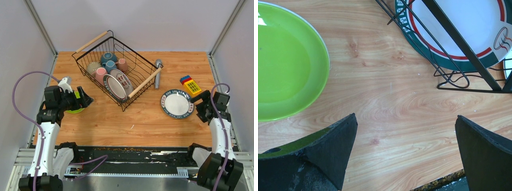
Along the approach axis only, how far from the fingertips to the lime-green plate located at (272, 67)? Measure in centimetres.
9.8

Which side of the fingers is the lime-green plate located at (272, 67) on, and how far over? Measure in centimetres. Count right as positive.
-18.6

